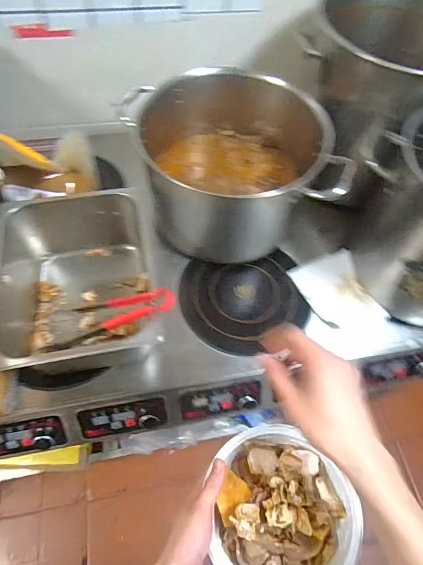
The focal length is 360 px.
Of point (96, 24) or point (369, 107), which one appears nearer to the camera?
point (369, 107)

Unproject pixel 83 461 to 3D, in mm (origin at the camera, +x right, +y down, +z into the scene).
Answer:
(-402, 561, 1137)

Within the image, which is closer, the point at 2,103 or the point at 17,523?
the point at 2,103

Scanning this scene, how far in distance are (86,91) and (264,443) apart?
91.8cm

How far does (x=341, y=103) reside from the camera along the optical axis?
2.427ft

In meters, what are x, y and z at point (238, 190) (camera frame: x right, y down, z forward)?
(0.058, -0.195, 0.778)

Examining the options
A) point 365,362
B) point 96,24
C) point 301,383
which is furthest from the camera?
point 96,24

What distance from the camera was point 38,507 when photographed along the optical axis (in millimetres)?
1289

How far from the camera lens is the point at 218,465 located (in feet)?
1.33

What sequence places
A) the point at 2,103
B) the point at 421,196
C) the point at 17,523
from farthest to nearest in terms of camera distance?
the point at 17,523, the point at 2,103, the point at 421,196

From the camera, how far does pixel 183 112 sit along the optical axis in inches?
32.75

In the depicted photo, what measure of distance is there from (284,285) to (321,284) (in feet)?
0.26

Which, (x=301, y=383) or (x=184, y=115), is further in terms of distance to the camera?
(x=184, y=115)

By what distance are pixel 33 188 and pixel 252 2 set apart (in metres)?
0.64

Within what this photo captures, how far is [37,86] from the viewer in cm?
90.2

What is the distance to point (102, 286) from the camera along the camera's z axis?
0.76 m

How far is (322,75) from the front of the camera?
2.388 ft

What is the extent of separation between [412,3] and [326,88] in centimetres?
27.6

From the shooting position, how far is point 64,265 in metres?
0.79

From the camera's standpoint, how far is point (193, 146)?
2.730 ft

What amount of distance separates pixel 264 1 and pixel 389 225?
0.59m

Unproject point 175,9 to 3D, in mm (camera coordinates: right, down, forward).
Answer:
(-81, -615, 824)

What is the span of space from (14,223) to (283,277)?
21.62 inches
